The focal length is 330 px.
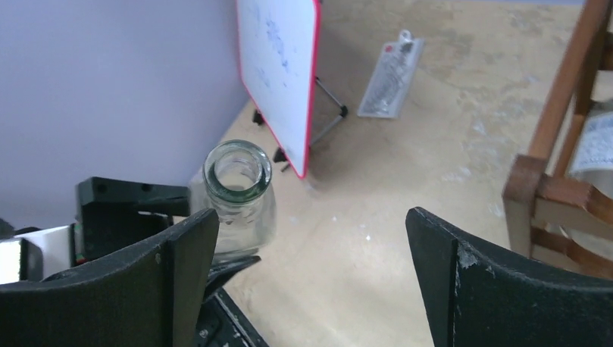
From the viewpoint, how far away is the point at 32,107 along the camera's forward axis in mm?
603

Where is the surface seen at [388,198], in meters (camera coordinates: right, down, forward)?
(0.130, 0.039, 0.519)

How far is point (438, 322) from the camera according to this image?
111mm

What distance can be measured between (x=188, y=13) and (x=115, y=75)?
0.201 metres

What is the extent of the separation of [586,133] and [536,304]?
396 millimetres

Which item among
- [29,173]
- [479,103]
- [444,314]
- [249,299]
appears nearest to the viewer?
[444,314]

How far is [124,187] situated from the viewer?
0.878 feet

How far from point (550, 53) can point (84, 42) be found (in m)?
0.789

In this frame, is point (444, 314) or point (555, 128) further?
point (555, 128)

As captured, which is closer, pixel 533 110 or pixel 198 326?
pixel 533 110

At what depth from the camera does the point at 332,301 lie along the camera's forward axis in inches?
19.42

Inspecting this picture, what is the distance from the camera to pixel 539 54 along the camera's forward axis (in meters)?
0.487

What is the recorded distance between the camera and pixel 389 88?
0.610 m

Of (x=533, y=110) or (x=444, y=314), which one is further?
(x=533, y=110)

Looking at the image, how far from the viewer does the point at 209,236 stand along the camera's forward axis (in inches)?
5.41

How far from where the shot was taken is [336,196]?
0.573 metres

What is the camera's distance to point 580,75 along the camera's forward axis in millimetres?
214

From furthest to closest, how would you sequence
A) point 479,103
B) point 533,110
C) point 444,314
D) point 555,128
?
point 479,103 → point 533,110 → point 555,128 → point 444,314

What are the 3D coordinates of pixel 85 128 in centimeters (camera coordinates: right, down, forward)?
(-44.5, -9.1, 67.0)

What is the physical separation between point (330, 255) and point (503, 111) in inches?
13.46

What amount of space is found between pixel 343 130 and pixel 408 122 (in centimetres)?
12.6

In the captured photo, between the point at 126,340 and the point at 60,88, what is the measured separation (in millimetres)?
709

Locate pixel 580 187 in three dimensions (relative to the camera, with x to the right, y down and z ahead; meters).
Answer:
(0.146, 0.007, 0.169)
